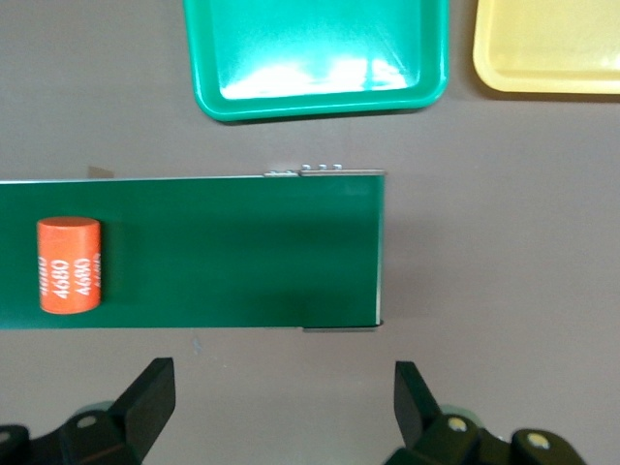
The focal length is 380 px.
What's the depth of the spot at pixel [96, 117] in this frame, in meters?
0.403 meters
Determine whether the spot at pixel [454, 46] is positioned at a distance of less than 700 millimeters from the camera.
yes
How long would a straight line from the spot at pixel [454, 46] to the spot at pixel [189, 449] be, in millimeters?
581 millimeters
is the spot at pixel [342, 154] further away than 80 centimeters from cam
no
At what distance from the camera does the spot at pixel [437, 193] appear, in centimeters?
41.6 centimeters
